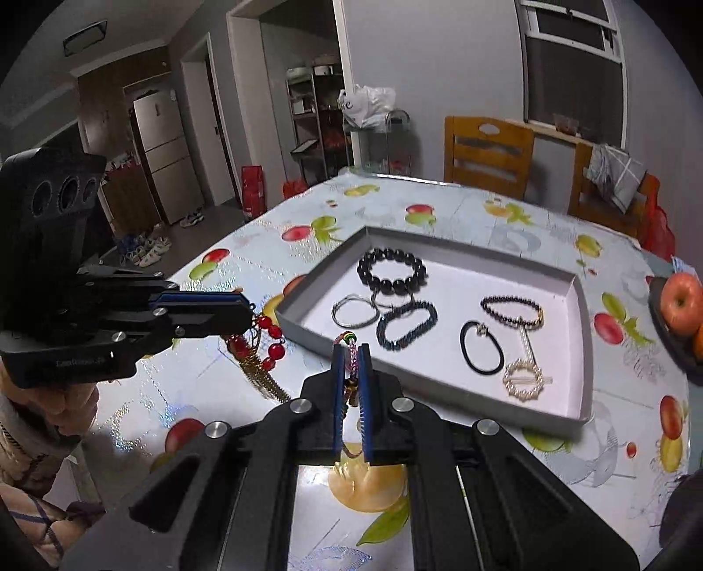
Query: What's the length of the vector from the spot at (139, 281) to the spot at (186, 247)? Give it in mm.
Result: 2570 millimetres
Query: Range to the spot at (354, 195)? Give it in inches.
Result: 22.2 inches
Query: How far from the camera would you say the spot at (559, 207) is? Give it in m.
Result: 0.935 metres
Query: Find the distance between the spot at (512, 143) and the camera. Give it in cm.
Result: 84.3 centimetres
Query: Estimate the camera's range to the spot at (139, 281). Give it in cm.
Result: 13.8 centimetres
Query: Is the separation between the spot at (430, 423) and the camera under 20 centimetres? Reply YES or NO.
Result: YES
